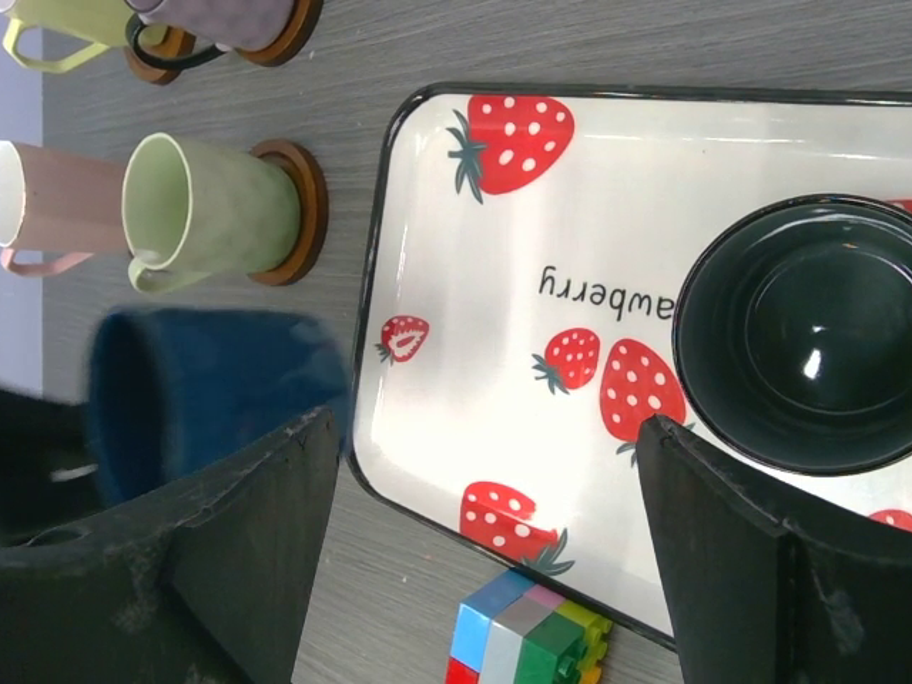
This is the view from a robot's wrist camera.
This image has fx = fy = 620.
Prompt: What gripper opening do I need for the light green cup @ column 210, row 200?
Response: Just about 8.4 cm.

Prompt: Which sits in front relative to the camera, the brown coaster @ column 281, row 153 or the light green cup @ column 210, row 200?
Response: The light green cup sits closer.

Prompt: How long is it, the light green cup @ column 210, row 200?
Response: Roughly 11.7 cm.

